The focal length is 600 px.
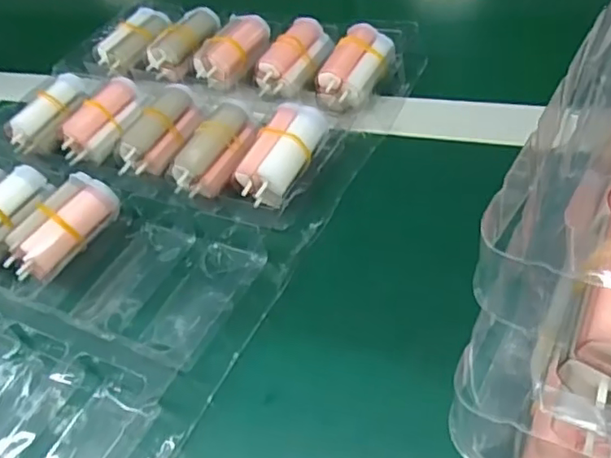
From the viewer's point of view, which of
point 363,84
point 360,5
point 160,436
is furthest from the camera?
point 360,5

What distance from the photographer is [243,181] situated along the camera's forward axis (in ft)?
1.169

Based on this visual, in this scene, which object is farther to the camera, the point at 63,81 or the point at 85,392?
the point at 63,81

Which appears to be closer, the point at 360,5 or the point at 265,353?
the point at 265,353

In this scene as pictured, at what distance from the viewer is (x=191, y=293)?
334 millimetres

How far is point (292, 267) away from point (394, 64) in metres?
0.172

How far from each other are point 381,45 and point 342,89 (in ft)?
0.163

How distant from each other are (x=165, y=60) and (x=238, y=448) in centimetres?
31.3

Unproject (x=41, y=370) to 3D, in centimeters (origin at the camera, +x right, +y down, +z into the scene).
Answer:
(-13.7, 7.4, 32.1)

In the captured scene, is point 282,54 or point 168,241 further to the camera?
point 282,54

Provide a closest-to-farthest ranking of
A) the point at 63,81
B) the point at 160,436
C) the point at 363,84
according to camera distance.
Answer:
1. the point at 160,436
2. the point at 363,84
3. the point at 63,81

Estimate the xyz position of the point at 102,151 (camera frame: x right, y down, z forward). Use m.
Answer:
(-0.140, -0.053, 0.423)

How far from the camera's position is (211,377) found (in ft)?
0.963

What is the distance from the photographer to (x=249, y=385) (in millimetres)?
287

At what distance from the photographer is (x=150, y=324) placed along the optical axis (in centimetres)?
32.5

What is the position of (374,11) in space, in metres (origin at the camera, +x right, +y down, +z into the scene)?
(0.158, -0.494, 1.358)

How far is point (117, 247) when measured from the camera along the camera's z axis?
14.63 inches

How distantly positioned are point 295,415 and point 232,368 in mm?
43

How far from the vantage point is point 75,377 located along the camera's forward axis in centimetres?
30.1

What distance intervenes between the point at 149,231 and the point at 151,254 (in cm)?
2.0

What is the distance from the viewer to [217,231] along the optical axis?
35.4cm

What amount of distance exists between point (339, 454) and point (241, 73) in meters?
0.294

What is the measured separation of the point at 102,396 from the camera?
0.297 m
